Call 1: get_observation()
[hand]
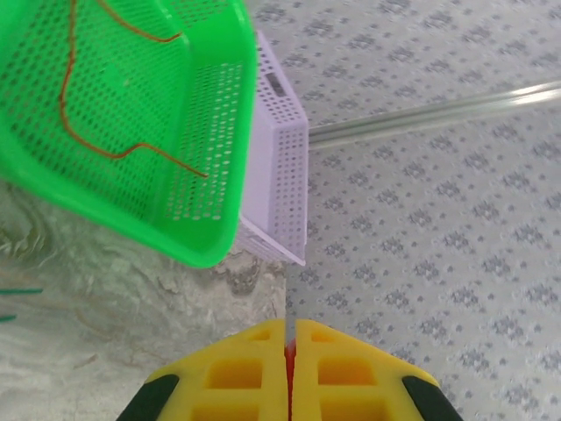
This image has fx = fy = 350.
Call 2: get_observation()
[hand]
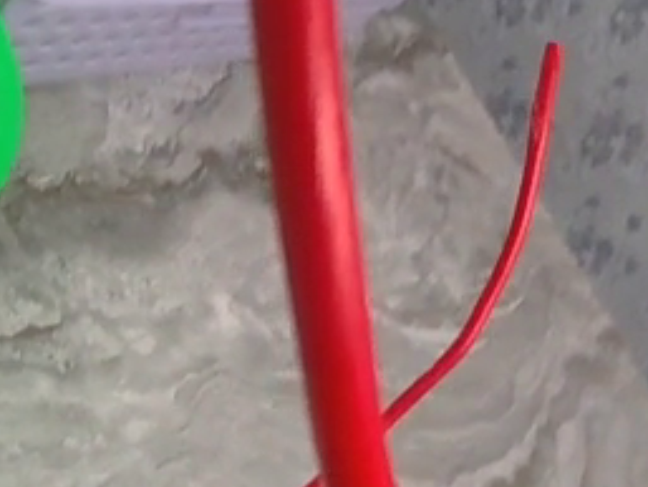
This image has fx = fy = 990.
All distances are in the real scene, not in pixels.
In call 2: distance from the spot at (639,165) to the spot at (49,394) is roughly 447 mm
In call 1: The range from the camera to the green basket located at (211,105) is 458 mm.
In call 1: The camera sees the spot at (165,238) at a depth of 277 mm.
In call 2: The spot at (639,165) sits 667 mm from the camera.
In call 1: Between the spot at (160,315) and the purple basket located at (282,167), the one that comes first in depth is the spot at (160,315).
